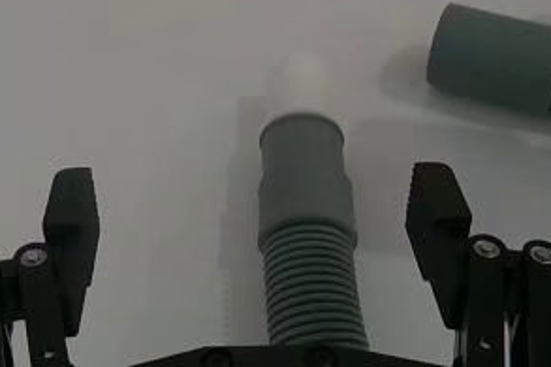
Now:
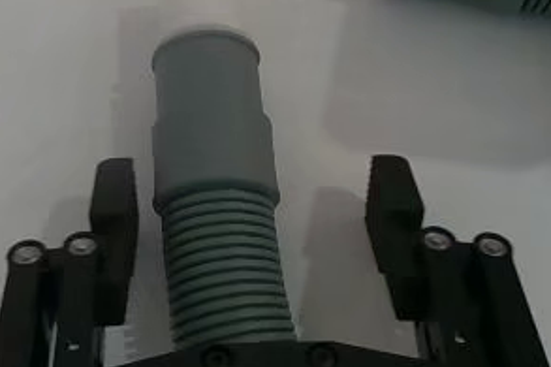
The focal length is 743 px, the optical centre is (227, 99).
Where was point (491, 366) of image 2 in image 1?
on the gripper
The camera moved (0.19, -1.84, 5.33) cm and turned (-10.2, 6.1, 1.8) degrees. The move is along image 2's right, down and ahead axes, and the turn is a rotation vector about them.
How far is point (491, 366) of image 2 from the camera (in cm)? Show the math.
Same point in image 1: it moves with the camera, so can't triangulate
Depth ~ 11.2 cm
